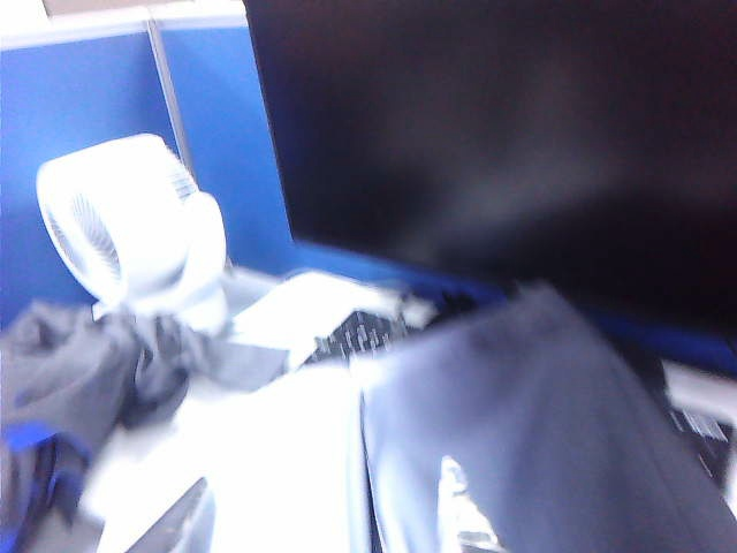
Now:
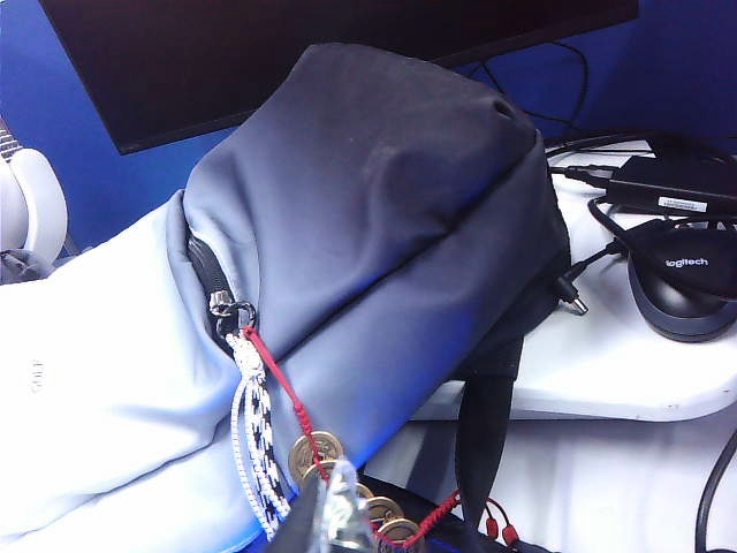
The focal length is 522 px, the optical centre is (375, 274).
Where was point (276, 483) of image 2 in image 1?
out of view
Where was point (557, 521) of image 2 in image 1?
out of view
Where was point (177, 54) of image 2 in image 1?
[381, 193]
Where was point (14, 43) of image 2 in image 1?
[210, 68]
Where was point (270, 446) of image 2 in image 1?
out of view
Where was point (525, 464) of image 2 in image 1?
out of view
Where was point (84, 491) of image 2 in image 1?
out of view
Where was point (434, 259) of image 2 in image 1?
out of view
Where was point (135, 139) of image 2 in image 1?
[309, 236]
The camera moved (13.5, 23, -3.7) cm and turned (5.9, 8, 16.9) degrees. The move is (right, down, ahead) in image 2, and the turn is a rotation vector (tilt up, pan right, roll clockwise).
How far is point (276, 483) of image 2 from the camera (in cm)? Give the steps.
Same point in image 1: out of view, so can't triangulate
Depth by eye ≈ 22.1 cm
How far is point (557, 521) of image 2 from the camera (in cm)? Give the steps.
Same point in image 1: out of view, so can't triangulate
Depth by eye ≈ 27.1 cm
